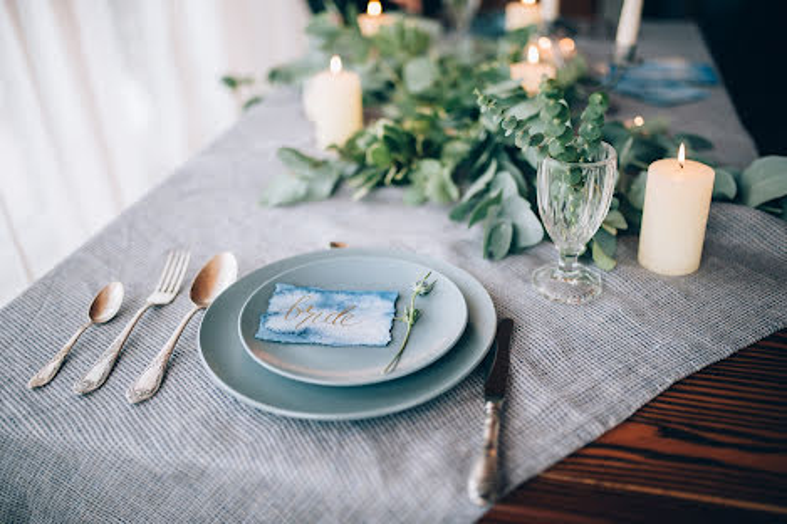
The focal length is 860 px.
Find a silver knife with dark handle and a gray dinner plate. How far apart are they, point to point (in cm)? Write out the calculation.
Silver knife with dark handle: at (492, 420), depth: about 69.7 cm
Gray dinner plate: at (329, 397), depth: about 72.4 cm
Offset in the image plane: about 13.5 cm
Depth offset = 72.4 - 69.7 = 2.7 cm
Total distance = sqrt(offset in the image plane^2 + depth offset^2) = sqrt(13.5^2 + 2.7^2) = 13.8 cm
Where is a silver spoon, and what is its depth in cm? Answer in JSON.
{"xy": [202, 301], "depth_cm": 86.8}
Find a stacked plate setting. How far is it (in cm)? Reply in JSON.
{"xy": [349, 366], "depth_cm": 74.6}
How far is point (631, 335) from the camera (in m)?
0.808
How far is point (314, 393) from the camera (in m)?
0.729
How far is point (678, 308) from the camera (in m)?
0.842
